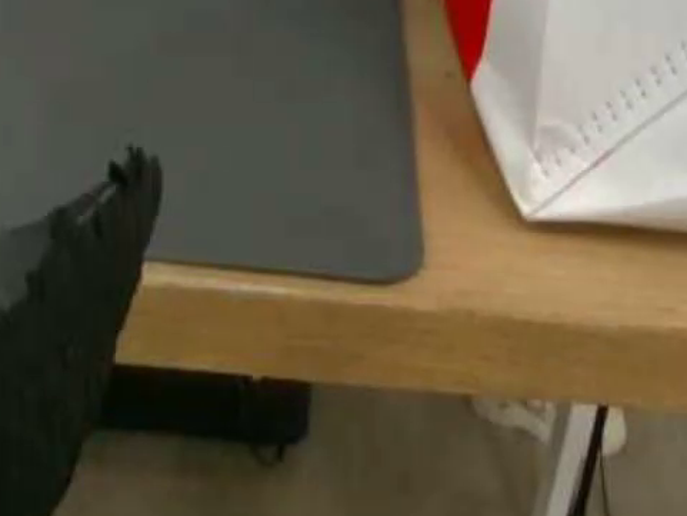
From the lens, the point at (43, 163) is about 9 inches away.
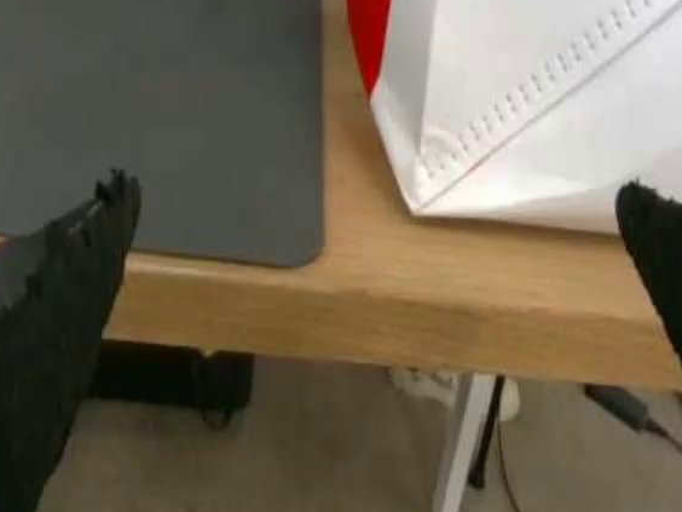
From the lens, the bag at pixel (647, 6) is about 8 inches away.
